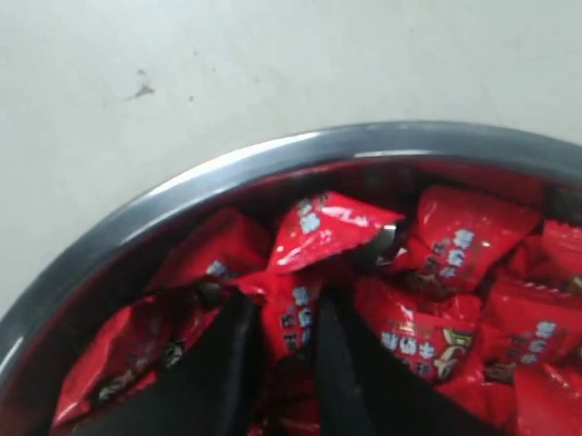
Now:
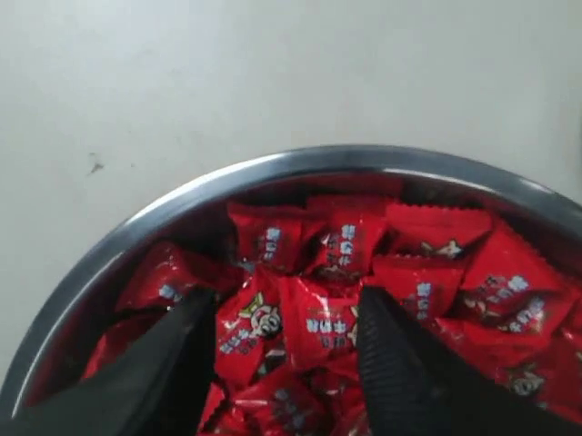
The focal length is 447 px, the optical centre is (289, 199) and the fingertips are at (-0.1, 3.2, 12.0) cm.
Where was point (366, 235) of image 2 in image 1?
[485, 248]
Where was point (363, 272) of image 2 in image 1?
[463, 290]
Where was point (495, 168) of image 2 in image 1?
out of view
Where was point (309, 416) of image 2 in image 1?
out of view
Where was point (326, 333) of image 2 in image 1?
[407, 354]
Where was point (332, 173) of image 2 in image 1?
[470, 163]
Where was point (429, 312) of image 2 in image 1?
[541, 356]
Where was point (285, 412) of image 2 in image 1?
out of view
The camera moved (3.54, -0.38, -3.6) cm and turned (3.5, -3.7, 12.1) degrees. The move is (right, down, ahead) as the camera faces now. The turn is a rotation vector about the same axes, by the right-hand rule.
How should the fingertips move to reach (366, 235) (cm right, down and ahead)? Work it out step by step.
In image 1: (485, 248)
Lens distortion: small
Corrected for the turn = (485, 248) rotated by (-3.5, 3.7, -12.1) degrees = (531, 231)
Parallax in x = 531 - 366 = 165 px
Pixels from centre = 531 - 289 = 242 px
Depth = (focal length * move right - pixels from centre * move ahead) / parallax = (447 * 3.54 - 242 * (-3.6)) / 165 = (1582.38 - (-871.2)) / 165 = 2453.58 / 165 = 14.9 cm
Right of the camera = (x - centre x) * depth / focal length = (366 - 289) * 14.9 / 447 = 2.6 cm
Down from the camera = (y - centre y) * depth / focal length = (235 - 199) * 14.9 / 447 = 1.2 cm
From the fingertips = (right, down, depth) - fingertips = (2.6, 1.2, 14.9) - (-0.1, 3.2, 12.0) = (2.7, -2.0, 2.9) cm
Between the fingers? no
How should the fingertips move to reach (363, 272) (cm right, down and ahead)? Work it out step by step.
In image 1: (463, 290)
Lens distortion: small
Corrected for the turn = (463, 290) rotated by (-3.5, 3.7, -12.1) degrees = (518, 278)
Parallax in x = 518 - 363 = 155 px
Pixels from centre = 518 - 289 = 229 px
Depth = (focal length * move right - pixels from centre * move ahead) / parallax = (447 * 3.54 - 229 * (-3.6)) / 155 = (1582.38 - (-824.4)) / 155 = 2406.78 / 155 = 15.5 cm
Right of the camera = (x - centre x) * depth / focal length = (363 - 289) * 15.5 / 447 = 2.6 cm
Down from the camera = (y - centre y) * depth / focal length = (272 - 199) * 15.5 / 447 = 2.5 cm
From the fingertips = (right, down, depth) - fingertips = (2.6, 2.5, 15.5) - (-0.1, 3.2, 12.0) = (2.7, -0.7, 3.5) cm
Between the fingers? no
